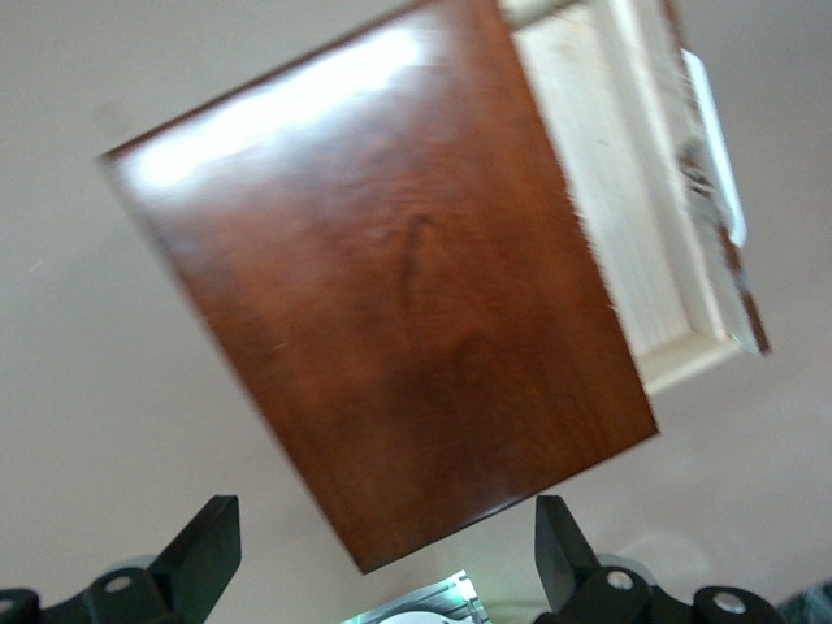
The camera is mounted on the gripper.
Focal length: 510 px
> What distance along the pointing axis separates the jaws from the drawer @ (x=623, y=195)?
Approx. 27.1 cm.
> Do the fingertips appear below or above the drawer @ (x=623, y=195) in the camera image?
The fingertips appear below the drawer @ (x=623, y=195) in the camera image.
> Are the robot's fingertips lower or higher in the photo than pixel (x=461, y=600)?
The robot's fingertips are higher in the photo.
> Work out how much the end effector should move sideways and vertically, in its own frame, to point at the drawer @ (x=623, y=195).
It's 18.0 cm right and 14.1 cm up.
